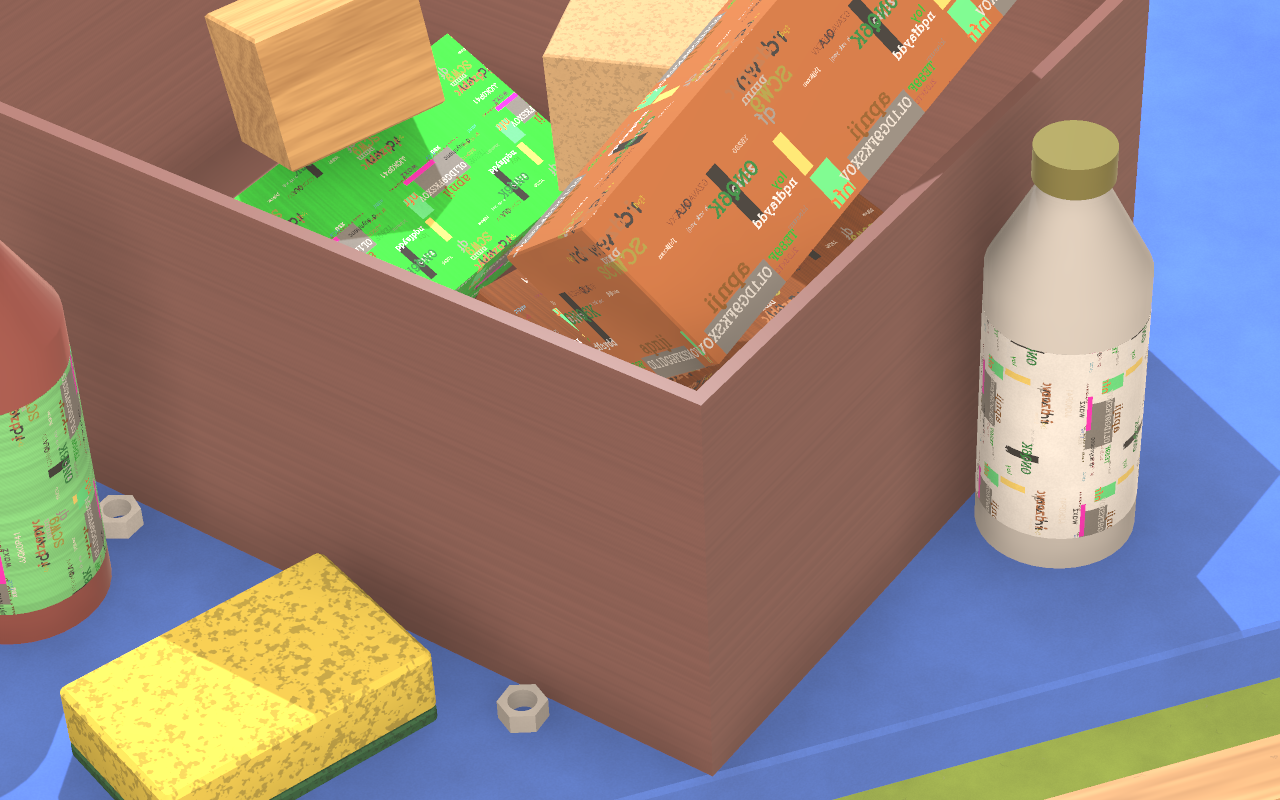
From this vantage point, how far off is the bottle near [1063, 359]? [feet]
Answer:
3.9 feet or so.
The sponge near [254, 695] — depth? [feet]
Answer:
It's roughly 3.8 feet from the lens.
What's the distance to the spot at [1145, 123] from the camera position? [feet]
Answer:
It's about 4.8 feet away.
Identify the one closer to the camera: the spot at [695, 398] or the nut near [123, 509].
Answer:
The spot at [695, 398], I think.
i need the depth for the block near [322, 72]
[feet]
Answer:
I'd say 4.3 feet.
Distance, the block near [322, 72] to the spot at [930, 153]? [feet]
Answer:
I get 0.8 feet.
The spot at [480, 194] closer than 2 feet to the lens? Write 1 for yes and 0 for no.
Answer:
0
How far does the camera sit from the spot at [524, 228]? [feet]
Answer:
Estimated at 4.5 feet.
